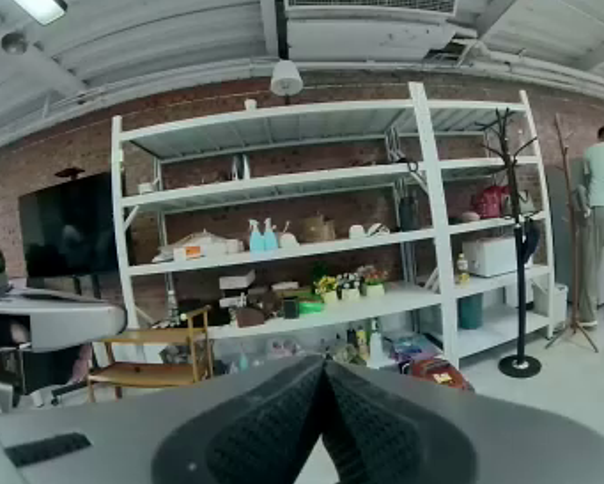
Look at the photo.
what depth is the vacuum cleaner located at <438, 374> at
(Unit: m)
It's 0.995 metres away.
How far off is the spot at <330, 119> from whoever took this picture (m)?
It's about 1.692 metres away.
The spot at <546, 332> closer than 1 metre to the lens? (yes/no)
No.
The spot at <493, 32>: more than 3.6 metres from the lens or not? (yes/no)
No.
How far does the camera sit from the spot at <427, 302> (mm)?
Around 1515 millimetres.
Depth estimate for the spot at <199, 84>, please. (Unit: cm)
207.1 centimetres from the camera.
